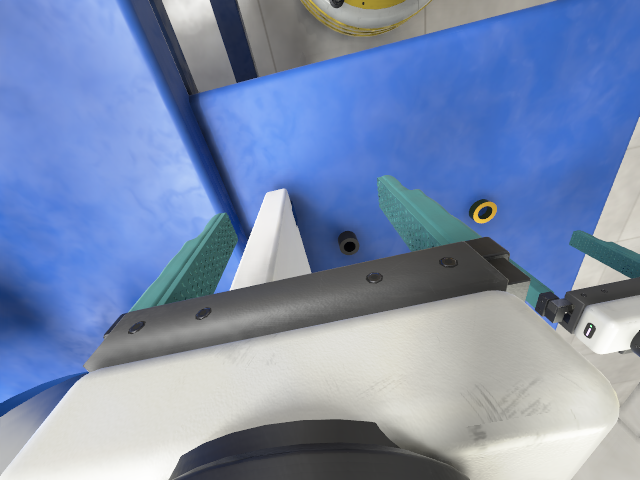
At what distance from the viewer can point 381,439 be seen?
1.49 inches

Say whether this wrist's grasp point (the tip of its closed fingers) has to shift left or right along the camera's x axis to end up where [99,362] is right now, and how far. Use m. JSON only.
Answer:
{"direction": "left", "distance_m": 0.046}

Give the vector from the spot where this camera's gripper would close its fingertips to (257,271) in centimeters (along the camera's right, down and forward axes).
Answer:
(-4.0, 4.8, 1.9)

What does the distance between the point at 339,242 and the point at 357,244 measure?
32 mm

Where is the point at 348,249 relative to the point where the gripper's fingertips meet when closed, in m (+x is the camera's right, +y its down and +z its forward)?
(0.064, 0.040, 0.272)

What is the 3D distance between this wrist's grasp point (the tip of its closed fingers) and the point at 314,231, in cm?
27.1

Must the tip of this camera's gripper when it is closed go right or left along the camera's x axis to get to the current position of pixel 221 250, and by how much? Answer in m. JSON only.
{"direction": "left", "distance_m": 0.052}

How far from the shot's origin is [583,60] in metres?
0.35

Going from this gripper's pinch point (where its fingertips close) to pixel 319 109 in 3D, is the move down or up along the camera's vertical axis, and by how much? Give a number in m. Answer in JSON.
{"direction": "up", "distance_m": 0.166}

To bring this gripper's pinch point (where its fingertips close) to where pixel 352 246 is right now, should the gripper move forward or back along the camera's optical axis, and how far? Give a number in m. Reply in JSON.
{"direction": "forward", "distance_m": 0.275}

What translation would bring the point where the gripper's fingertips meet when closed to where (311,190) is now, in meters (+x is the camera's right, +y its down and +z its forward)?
(-0.003, -0.061, 0.232)

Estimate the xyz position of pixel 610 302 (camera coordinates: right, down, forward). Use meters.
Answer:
(0.287, 0.062, 0.244)

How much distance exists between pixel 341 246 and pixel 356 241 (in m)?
0.03

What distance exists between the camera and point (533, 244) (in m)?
0.50

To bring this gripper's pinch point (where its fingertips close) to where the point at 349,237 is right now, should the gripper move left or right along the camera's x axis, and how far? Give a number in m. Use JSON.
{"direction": "right", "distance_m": 0.064}

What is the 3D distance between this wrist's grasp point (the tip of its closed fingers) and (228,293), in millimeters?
115

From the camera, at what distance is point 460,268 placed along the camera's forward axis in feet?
0.21

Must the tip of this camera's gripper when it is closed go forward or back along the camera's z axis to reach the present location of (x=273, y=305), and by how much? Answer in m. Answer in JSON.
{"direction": "back", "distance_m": 0.115}

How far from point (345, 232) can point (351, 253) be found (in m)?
0.04

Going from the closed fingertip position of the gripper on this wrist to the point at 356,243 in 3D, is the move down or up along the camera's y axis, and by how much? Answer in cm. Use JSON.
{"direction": "down", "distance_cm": 2.9}
